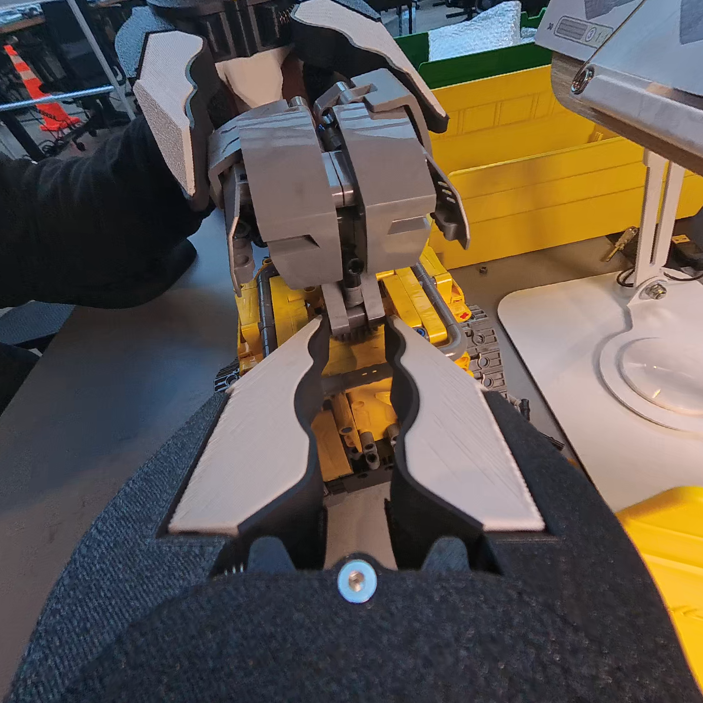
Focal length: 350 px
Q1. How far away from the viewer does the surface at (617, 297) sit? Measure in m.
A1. 0.290m

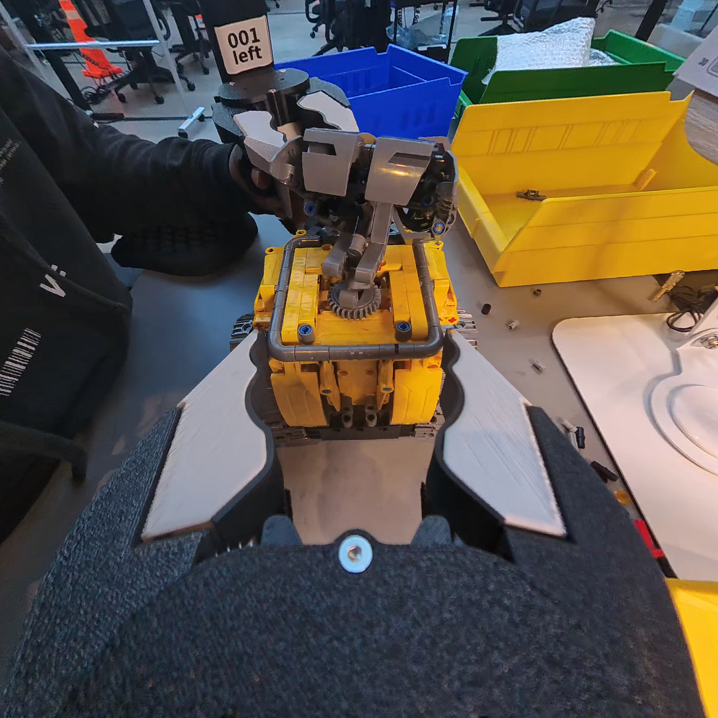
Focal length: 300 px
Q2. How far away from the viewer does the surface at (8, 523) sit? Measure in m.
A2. 0.204m

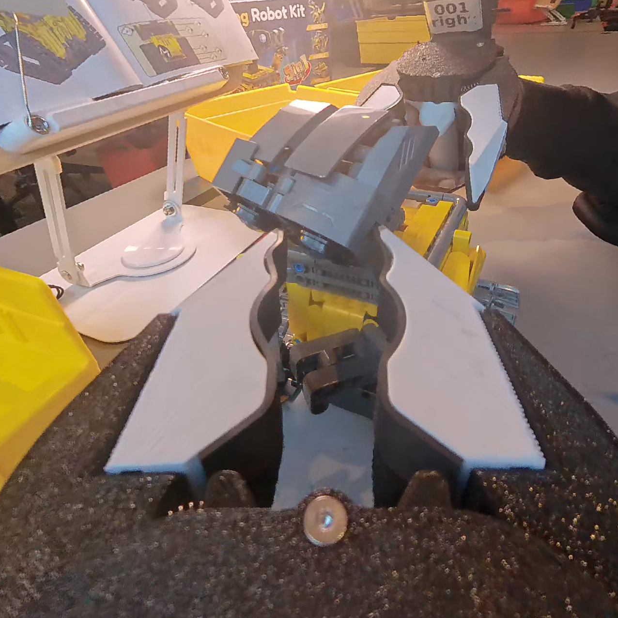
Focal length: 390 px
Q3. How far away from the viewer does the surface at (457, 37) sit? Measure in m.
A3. 0.272m

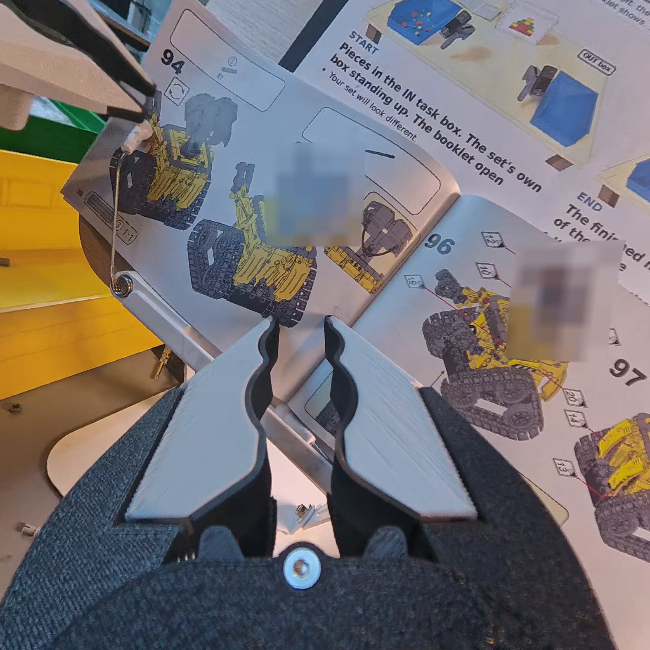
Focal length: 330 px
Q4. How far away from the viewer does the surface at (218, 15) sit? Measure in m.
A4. 0.194m

